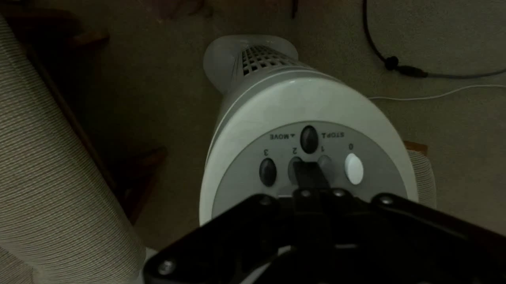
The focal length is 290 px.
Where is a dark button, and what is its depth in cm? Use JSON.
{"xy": [267, 172], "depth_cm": 17.9}
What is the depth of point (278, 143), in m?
0.179
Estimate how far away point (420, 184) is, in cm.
57.4
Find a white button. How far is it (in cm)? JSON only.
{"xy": [354, 167], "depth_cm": 17.6}
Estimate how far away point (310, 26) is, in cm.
82.8
